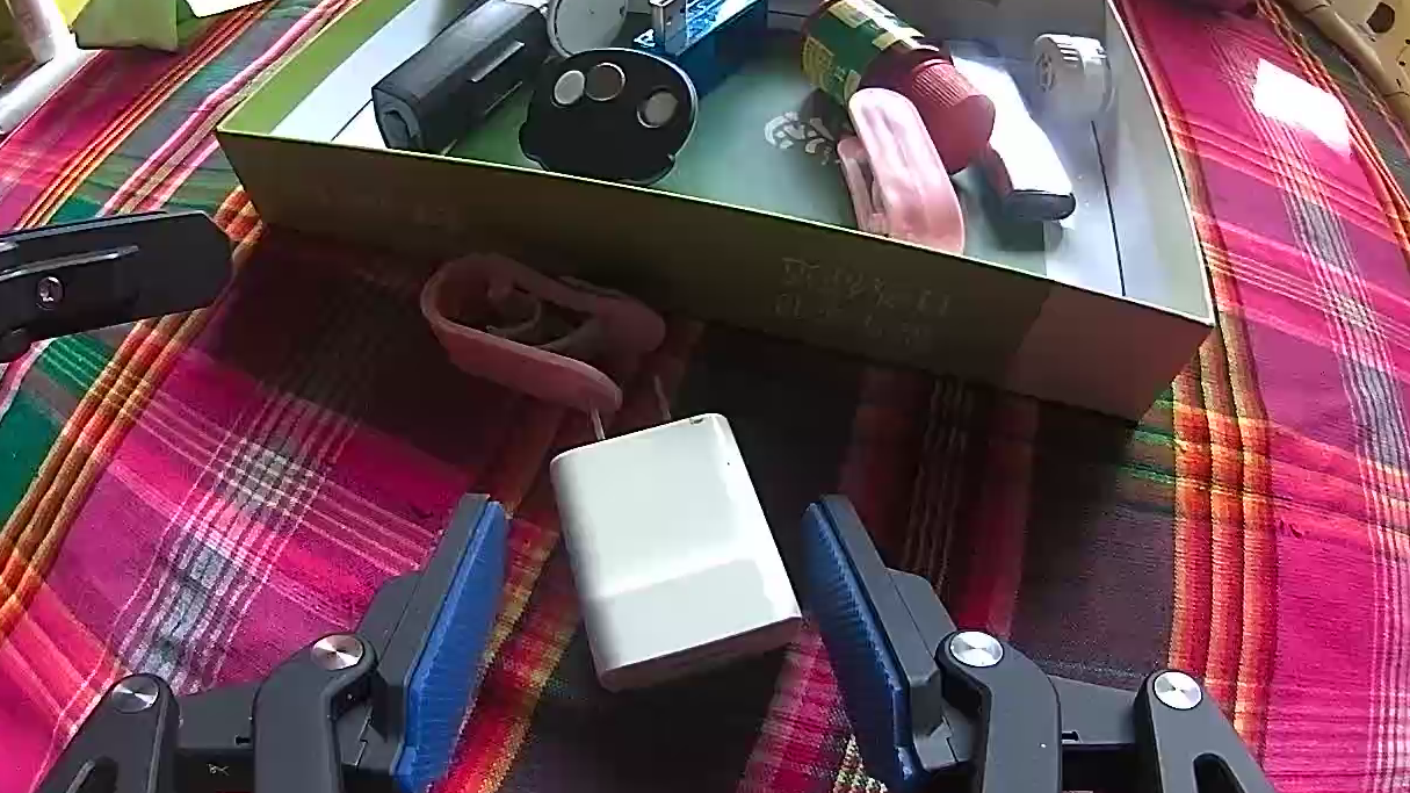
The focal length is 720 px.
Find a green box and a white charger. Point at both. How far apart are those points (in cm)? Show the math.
Green box: pixel (1093, 311), depth ≈ 11.5 cm
White charger: pixel (681, 578), depth ≈ 10.6 cm
Difference in the image plane ≈ 8.8 cm
Depth difference = 11.5 − 10.6 = 0.9 cm
Total distance = √(difference in the image plane² + depth difference²) = √(8.8² + 0.9²) = 8.8 cm
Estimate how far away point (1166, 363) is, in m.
0.117
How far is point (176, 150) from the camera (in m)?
0.235
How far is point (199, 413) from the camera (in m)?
0.155
